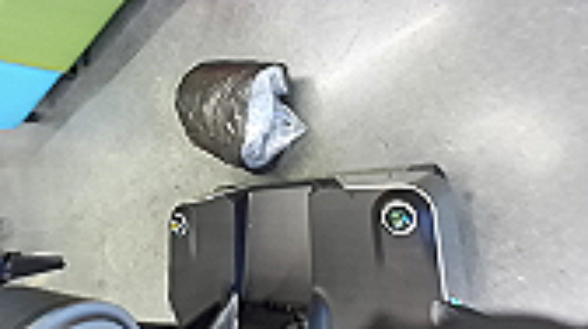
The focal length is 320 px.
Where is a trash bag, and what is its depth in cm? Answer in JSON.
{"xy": [243, 124], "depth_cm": 81.1}
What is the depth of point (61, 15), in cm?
115.2
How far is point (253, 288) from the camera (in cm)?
69.8
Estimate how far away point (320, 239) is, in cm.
59.9
